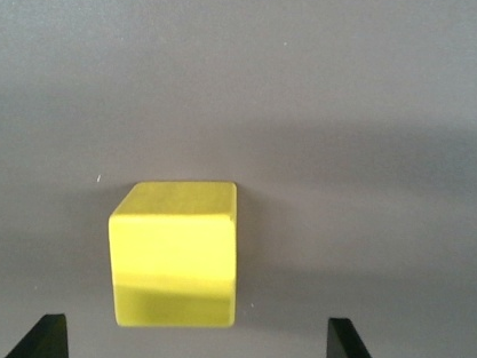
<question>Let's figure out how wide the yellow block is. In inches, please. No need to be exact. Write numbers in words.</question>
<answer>two inches</answer>
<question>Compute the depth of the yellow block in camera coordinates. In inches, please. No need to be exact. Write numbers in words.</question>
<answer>seven inches</answer>
